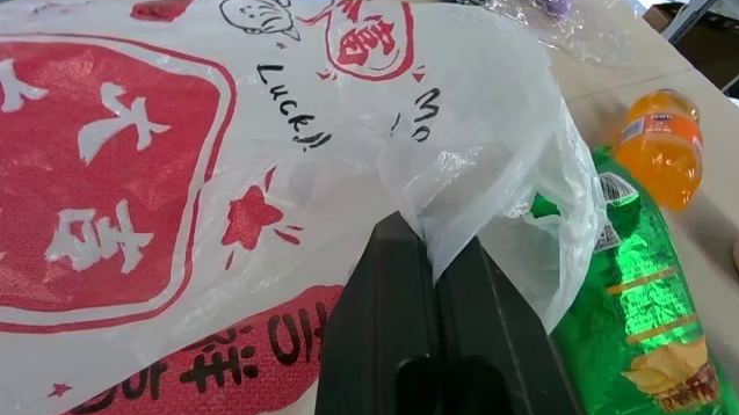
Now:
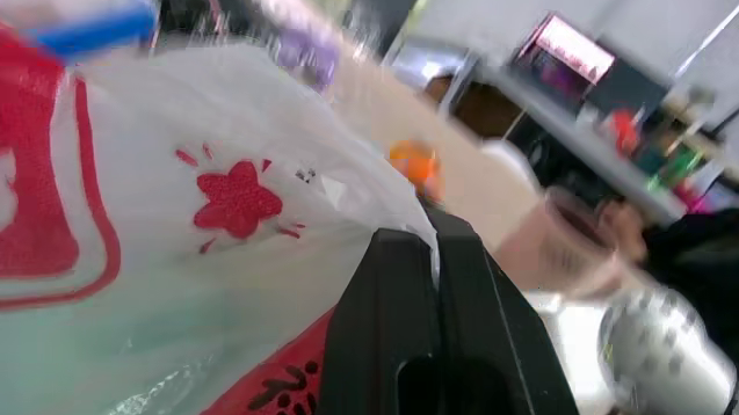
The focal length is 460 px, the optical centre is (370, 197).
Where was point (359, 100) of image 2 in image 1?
[594, 36]
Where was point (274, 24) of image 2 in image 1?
out of view
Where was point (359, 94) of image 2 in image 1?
[594, 29]
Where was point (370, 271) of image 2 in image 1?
on the gripper
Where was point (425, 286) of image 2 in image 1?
on the gripper
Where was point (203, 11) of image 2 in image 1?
out of view
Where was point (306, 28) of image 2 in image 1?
out of view
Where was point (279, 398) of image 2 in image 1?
on the gripper
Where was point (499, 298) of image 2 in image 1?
on the gripper
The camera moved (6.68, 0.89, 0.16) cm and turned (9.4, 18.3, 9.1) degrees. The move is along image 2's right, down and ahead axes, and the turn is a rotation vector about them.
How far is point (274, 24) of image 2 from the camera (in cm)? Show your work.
Match in image 1: out of view, so can't triangulate
Depth ~ 53.5 cm
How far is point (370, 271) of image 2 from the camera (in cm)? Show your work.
Match in image 1: it moves with the camera, so can't triangulate
Depth ~ 7.3 cm
